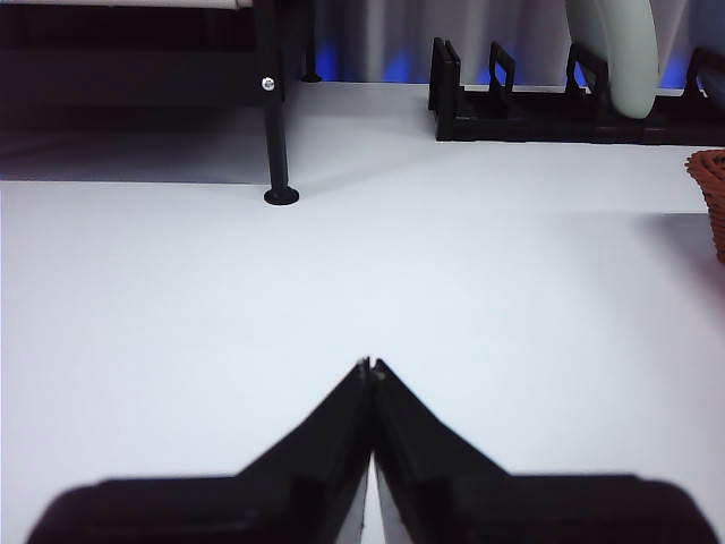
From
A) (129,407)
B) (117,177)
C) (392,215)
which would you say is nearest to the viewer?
(129,407)

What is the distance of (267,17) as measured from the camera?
1.097 ft

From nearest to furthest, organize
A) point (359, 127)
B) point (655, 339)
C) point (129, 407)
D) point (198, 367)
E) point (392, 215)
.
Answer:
point (129, 407) → point (198, 367) → point (655, 339) → point (392, 215) → point (359, 127)

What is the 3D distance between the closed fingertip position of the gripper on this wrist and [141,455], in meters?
0.146

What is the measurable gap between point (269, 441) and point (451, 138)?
398 millimetres

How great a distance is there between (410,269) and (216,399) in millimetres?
153

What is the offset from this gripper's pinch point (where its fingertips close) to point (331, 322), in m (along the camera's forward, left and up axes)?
(0.166, 0.023, -0.002)

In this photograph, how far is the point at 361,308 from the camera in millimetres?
310

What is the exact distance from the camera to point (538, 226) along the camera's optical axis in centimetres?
39.8

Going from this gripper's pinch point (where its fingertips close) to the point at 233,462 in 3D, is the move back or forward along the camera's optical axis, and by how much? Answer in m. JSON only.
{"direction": "forward", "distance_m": 0.091}

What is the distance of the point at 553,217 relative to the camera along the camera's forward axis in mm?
410

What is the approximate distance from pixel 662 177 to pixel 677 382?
280 millimetres

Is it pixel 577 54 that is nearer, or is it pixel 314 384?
pixel 314 384

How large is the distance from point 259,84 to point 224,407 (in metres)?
0.221

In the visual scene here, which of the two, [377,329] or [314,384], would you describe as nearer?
[314,384]

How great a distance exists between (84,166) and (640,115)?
1.767 feet

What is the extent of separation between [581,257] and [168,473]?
29.0 centimetres

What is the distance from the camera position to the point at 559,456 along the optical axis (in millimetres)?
230

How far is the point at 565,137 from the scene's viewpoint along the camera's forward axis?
1.781 ft

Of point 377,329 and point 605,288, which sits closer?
point 377,329

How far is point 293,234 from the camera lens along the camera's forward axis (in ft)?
1.242

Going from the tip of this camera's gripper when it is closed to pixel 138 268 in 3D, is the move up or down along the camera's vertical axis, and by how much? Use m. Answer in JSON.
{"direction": "up", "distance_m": 0.030}

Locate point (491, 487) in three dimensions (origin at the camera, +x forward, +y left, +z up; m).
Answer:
(0.055, -0.013, -0.023)

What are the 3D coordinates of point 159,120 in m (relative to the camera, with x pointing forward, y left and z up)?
(0.567, 0.232, 0.167)

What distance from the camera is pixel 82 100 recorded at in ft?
1.152

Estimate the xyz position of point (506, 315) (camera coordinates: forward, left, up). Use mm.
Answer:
(308, -81, -26)

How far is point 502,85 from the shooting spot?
1.988 ft
